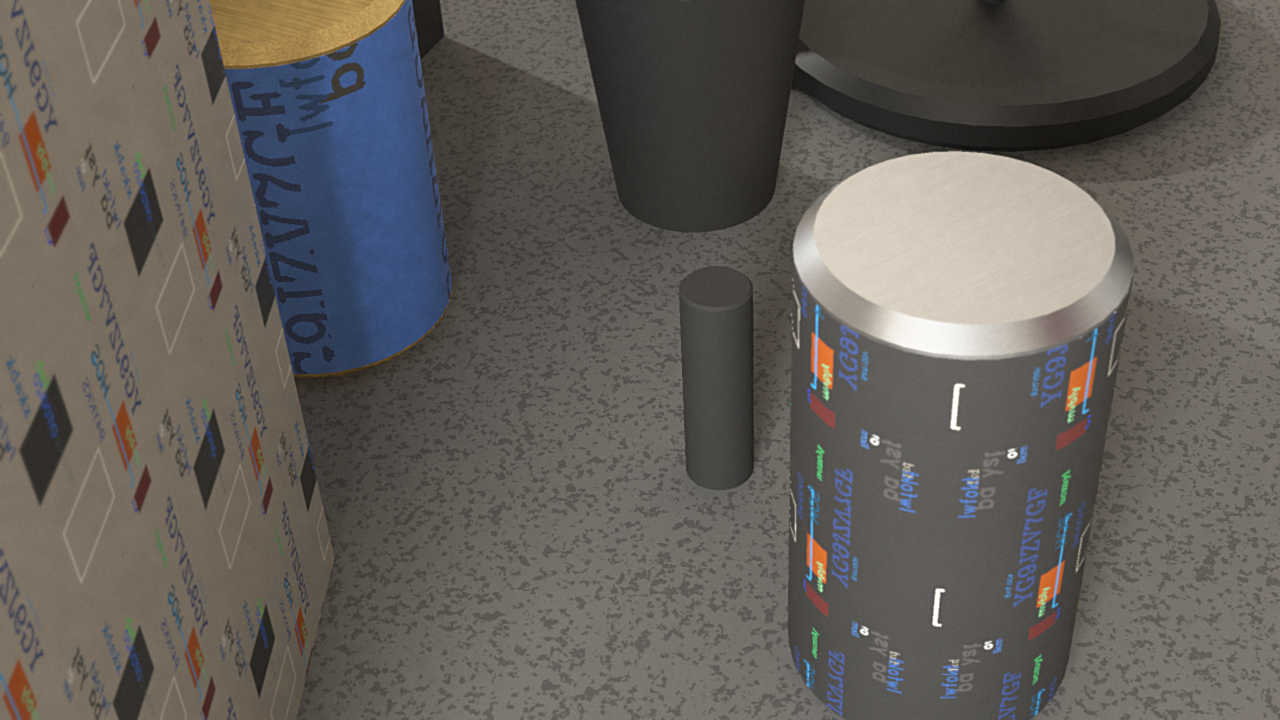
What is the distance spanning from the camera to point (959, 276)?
1.081 ft

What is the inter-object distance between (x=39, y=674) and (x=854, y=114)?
391 millimetres

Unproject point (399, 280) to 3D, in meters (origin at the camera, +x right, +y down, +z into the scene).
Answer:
(-0.068, -0.023, 0.493)

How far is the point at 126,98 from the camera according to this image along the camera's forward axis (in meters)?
0.300

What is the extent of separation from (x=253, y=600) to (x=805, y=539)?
0.120 meters

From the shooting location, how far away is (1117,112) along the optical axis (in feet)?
1.880

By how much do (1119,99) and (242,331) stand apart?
32.7 cm

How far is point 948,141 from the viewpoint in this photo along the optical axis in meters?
0.578

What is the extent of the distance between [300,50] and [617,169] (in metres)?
0.142

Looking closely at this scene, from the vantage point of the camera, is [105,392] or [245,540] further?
[245,540]

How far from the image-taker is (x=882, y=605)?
36.6 cm

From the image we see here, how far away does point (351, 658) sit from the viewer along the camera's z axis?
1.389ft

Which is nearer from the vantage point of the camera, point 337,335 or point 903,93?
point 337,335

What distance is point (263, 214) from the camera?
18.30 inches

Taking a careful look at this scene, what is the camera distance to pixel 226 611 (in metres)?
0.355

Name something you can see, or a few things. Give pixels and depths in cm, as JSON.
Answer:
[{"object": "cylinder", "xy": [717, 376], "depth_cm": 43.6}]

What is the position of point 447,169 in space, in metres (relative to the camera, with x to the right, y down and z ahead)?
(-0.065, -0.064, 0.589)

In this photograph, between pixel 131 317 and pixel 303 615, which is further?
pixel 303 615
